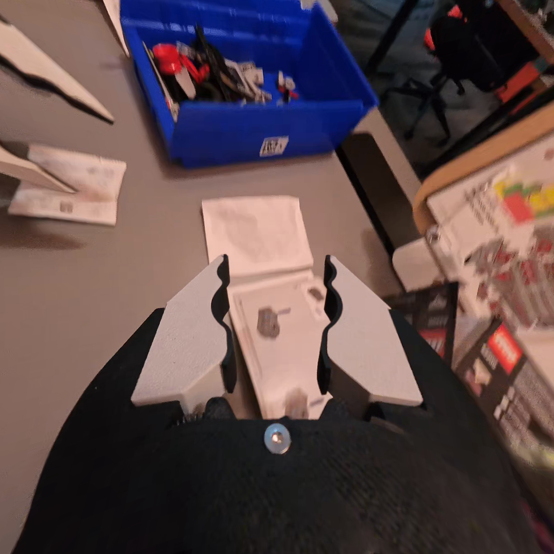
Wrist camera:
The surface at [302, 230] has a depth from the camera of 33.3 cm.
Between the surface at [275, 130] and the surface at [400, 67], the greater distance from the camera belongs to the surface at [400, 67].
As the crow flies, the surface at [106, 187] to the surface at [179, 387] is 30.5 cm.
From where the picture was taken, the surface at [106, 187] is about 27.3 cm away.
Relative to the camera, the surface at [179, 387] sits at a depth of 6.3 cm.
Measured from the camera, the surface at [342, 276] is 10.9 cm away.
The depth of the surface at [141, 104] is 32.8 cm.
